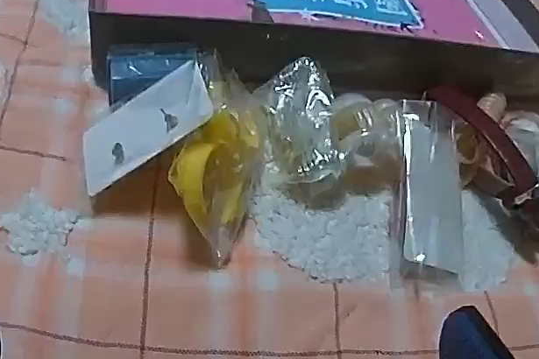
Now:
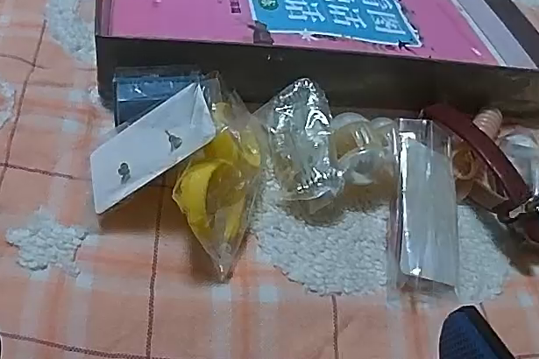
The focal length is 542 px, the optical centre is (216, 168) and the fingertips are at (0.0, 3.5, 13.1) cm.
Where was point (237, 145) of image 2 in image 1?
[236, 126]
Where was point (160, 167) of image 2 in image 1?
[155, 148]
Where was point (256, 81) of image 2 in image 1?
[255, 61]
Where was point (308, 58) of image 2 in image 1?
[309, 37]
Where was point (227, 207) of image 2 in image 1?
[225, 191]
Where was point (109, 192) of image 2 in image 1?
[103, 174]
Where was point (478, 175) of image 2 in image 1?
[482, 160]
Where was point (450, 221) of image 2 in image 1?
[454, 206]
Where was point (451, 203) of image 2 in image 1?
[455, 188]
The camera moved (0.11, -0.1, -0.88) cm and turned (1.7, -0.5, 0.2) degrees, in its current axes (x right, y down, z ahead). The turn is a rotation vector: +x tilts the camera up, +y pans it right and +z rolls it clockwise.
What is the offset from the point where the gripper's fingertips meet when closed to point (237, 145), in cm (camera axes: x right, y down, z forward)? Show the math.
Same point in image 1: (236, 126)
Lens distortion: small
Without the rotation = (236, 126) rotated by (-1.7, 0.5, -0.2) degrees = (241, 142)
Shift in x = 241 − 237 = 4 px, too small to triangulate
Depth by eye ≈ 23.5 cm
Right of the camera = (x − centre x) × depth ÷ focal length = (237 − 216) × 23.5 ÷ 542 = 0.9 cm
Down from the camera = (y − centre y) × depth ÷ focal length = (145 − 168) × 23.5 ÷ 542 = -1.0 cm
From the fingertips = (right, down, depth) − fingertips = (0.9, -1.0, 23.5) − (0.0, 3.5, 13.1) = (0.9, -4.5, 10.4) cm
Is that point where the fingertips would close? no
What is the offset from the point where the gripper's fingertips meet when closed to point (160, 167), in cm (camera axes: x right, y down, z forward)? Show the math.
Same point in image 1: (155, 148)
Lens distortion: small
Without the rotation = (155, 148) rotated by (-1.7, 0.5, -0.2) degrees = (160, 164)
Shift in y = 164 − 167 = -3 px, too small to triangulate
Depth by eye ≈ 22.3 cm
Right of the camera = (x − centre x) × depth ÷ focal length = (160 − 216) × 22.3 ÷ 542 = -2.3 cm
Down from the camera = (y − centre y) × depth ÷ focal length = (167 − 168) × 22.3 ÷ 542 = 0.0 cm
From the fingertips = (right, down, depth) − fingertips = (-2.3, 0.0, 22.3) − (0.0, 3.5, 13.1) = (-2.3, -3.5, 9.2) cm
Is that point where the fingertips would close? no
